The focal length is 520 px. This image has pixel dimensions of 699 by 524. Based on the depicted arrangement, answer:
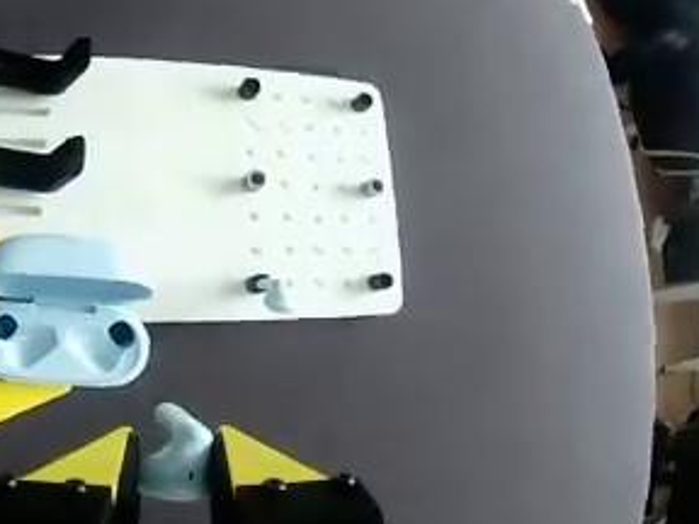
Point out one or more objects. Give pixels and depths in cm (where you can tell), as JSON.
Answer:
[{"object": "pale blue earbud", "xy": [178, 457]}, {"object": "board", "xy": [173, 134], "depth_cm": 27.7}, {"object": "case", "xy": [66, 340], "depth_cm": 12.4}]

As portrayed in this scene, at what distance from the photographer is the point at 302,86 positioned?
324 mm

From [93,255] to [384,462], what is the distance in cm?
25.7

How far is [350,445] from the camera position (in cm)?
30.9

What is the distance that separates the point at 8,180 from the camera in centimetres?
21.3

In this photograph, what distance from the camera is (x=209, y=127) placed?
0.948ft

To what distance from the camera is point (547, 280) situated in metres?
0.42

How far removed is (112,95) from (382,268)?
19.6 cm

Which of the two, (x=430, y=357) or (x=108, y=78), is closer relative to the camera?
(x=108, y=78)

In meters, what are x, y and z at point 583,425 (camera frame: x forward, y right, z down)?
(0.421, 0.224, 0.144)

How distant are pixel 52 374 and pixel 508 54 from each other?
464 mm

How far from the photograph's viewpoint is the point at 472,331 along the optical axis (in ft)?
1.20

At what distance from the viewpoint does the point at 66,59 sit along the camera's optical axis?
0.747 feet

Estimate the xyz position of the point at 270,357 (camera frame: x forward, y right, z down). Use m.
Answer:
(0.292, -0.044, 0.055)

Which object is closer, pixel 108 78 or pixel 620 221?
pixel 108 78

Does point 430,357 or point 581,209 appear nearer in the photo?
point 430,357

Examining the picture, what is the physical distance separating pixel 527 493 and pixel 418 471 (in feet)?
0.41

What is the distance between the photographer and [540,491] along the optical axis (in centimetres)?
38.6
